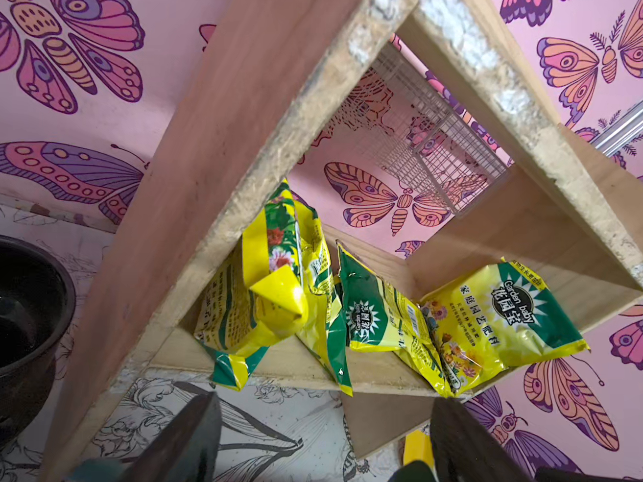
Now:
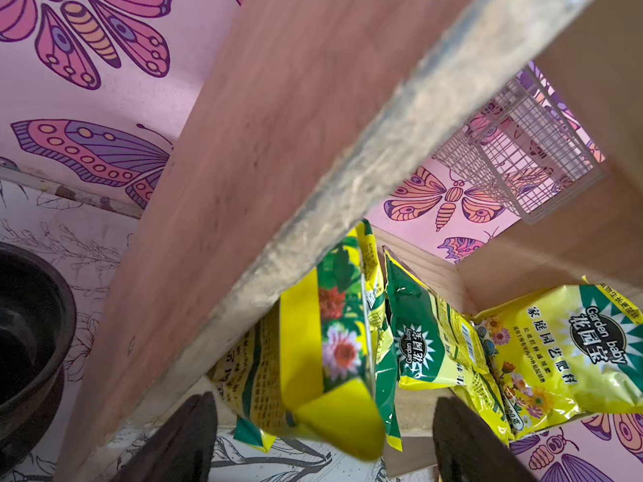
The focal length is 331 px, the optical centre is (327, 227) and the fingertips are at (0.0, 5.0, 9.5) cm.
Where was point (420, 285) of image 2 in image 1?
[369, 271]
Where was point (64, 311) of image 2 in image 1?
[65, 292]
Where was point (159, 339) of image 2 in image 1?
[156, 287]
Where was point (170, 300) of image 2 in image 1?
[162, 258]
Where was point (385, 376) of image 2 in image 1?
[335, 335]
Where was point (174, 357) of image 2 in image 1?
[170, 288]
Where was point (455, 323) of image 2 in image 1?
[401, 302]
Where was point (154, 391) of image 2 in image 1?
[153, 323]
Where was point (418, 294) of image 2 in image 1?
[366, 277]
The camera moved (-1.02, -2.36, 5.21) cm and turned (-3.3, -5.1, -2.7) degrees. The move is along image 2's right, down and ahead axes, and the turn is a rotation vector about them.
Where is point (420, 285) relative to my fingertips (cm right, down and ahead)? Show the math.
In image 1: (369, 271)
Lens distortion: small
With the camera's turn undone = (369, 271) rotated by (3.3, 5.1, 2.7) degrees = (397, 255)
Disparity in y = 255 - 285 = -30 px
Pixels from centre = 255 - 227 = 28 px
Depth = (focal length × move down - pixels from centre × move ahead) / disparity = (331 × (-2.36) - 28 × 5.21) / (-30) = (-781.16 - 145.88) / (-30) = -927.04 / (-30) = 30.9 cm
Right of the camera ≈ 8.8 cm
Down from the camera ≈ 5.1 cm
From the fingertips = (right, down, depth) - fingertips = (8.8, 5.1, 30.9) - (0.0, 5.0, 9.5) = (8.8, 0.1, 21.4) cm
Between the fingers? no
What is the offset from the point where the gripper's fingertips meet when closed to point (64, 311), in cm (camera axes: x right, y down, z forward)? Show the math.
In image 1: (65, 292)
Lens distortion: small
With the camera's turn undone = (65, 292) rotated by (3.3, 5.1, 2.7) degrees = (110, 258)
Disparity in y = 258 - 311 = -53 px
Pixels from centre = 258 - 227 = 31 px
Depth = (focal length × move down - pixels from centre × move ahead) / disparity = (331 × (-2.36) - 31 × 5.21) / (-53) = (-781.16 - 161.51) / (-53) = -942.67 / (-53) = 17.8 cm
Right of the camera ≈ -14.1 cm
Down from the camera ≈ 4.2 cm
From the fingertips = (right, down, depth) - fingertips = (-14.1, 4.2, 17.8) - (0.0, 5.0, 9.5) = (-14.1, -0.8, 8.3) cm
Between the fingers? no
